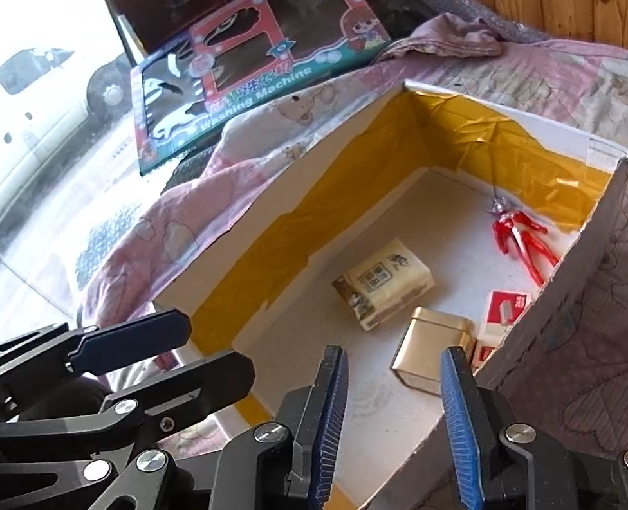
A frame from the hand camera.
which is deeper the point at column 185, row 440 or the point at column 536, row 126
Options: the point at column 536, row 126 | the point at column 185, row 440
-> the point at column 185, row 440
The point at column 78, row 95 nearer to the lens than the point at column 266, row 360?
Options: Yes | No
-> No
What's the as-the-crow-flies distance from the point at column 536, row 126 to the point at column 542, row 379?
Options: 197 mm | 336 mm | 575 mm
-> 197 mm
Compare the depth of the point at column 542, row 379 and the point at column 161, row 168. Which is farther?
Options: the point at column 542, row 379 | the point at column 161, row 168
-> the point at column 161, row 168
